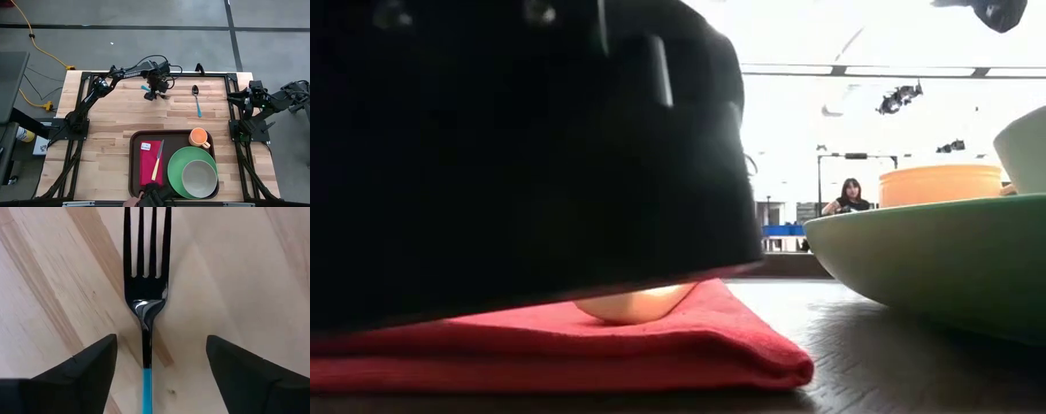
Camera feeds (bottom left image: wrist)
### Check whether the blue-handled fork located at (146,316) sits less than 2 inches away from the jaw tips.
Yep.

